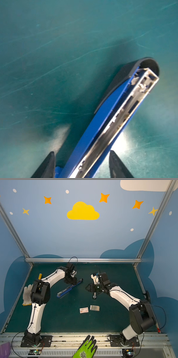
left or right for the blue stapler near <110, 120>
Right for the blue stapler near <110, 120>.
